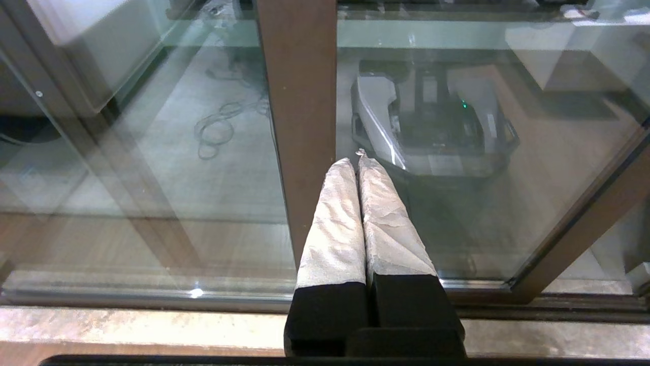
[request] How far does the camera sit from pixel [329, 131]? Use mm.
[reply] The depth is 290 millimeters.
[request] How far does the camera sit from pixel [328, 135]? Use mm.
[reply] The depth is 293 millimeters.
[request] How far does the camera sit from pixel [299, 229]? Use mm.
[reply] The depth is 416 millimeters.
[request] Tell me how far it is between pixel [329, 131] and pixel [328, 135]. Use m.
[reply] That's roughly 0.004 meters.
